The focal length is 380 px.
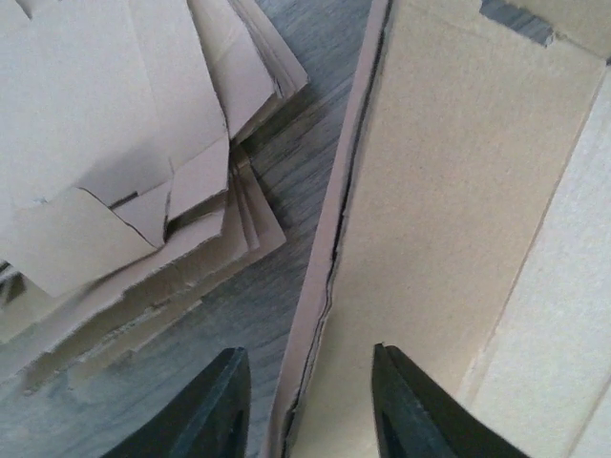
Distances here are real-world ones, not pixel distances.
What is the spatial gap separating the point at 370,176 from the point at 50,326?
23.0 cm

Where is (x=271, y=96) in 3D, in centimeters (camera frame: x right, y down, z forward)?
(-2.0, -7.0, 19.4)

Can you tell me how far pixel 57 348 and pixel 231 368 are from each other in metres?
0.181

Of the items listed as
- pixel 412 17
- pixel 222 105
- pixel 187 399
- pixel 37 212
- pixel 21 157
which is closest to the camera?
pixel 187 399

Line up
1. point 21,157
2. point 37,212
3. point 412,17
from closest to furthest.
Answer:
point 412,17 < point 37,212 < point 21,157

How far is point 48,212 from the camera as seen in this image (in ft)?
0.602

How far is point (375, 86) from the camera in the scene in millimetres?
90

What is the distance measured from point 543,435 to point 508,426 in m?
0.015

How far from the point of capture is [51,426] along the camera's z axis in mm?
262

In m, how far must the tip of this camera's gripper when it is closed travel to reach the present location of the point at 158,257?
0.124

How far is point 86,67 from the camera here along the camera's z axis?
0.266 metres

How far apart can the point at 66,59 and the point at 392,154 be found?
29.0 centimetres

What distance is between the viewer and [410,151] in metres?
0.100

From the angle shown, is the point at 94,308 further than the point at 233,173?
No

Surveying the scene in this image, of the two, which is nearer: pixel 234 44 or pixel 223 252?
pixel 223 252

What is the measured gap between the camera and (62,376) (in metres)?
0.263

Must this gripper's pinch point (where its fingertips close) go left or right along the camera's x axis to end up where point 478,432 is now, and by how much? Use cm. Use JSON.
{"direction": "right", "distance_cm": 2.4}

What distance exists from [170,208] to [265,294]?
0.241 feet

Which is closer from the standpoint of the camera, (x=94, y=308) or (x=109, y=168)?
(x=94, y=308)

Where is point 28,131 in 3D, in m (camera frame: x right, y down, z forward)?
(-0.213, -0.077, 0.280)

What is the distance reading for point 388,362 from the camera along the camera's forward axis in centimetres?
8.3

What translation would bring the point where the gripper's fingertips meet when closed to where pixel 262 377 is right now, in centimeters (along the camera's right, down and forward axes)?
(-2.8, 5.0, 12.2)

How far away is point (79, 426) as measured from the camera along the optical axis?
0.254m

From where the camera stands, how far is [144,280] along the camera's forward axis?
18.0 centimetres

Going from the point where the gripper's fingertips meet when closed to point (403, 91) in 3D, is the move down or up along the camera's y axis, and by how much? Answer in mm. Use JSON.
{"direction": "up", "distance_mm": 70}

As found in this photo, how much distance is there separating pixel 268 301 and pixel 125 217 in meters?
0.105

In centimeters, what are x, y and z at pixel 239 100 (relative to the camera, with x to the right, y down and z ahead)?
(-3.9, -7.3, 20.6)
